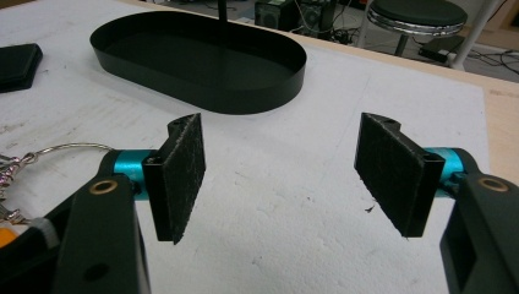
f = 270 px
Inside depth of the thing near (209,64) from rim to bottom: 0.028 metres
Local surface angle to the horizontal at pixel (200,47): 2°
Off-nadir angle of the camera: 46°
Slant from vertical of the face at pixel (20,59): 89°
